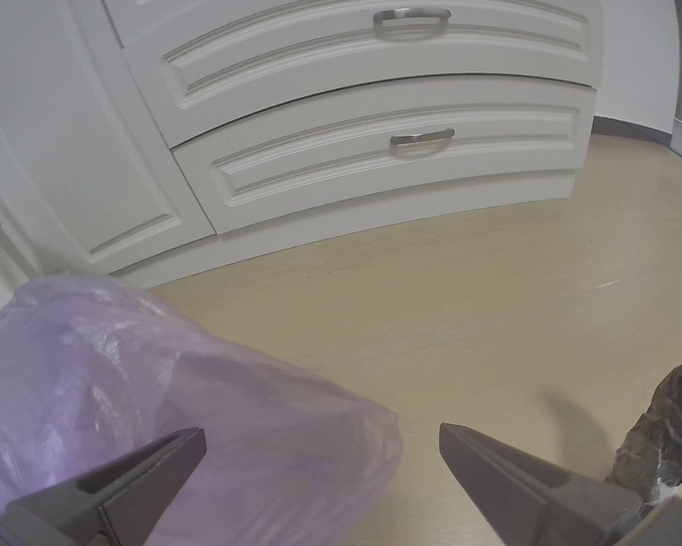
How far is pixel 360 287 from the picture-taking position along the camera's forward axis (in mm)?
405

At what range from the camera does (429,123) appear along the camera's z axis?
0.38 meters

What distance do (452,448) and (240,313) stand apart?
397 millimetres

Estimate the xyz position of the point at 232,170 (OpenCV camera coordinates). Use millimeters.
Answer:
(-177, -175, 392)

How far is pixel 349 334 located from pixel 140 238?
1.530 ft

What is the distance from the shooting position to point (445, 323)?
32.8 centimetres

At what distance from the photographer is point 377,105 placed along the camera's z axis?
0.35m

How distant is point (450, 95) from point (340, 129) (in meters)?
0.18

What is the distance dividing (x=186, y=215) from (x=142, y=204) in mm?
90

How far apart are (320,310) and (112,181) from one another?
450mm

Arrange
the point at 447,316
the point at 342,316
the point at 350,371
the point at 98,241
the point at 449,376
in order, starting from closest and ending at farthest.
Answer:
1. the point at 449,376
2. the point at 350,371
3. the point at 447,316
4. the point at 342,316
5. the point at 98,241

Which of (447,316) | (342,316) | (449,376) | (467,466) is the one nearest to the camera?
(467,466)

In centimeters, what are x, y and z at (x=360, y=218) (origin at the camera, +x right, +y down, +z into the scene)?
(3.8, -10.6, 49.5)

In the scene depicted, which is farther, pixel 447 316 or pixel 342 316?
pixel 342 316

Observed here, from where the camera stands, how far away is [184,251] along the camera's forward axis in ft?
1.60

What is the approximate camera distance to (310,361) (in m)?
0.32

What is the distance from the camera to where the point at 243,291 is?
1.491 ft

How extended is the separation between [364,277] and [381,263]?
0.04 meters

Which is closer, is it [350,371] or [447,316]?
[350,371]

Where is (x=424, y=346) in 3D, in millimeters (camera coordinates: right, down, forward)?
(107, 91, 309)

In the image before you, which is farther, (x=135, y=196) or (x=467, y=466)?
(x=135, y=196)

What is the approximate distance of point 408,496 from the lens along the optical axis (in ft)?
0.61

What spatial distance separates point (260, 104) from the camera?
330mm
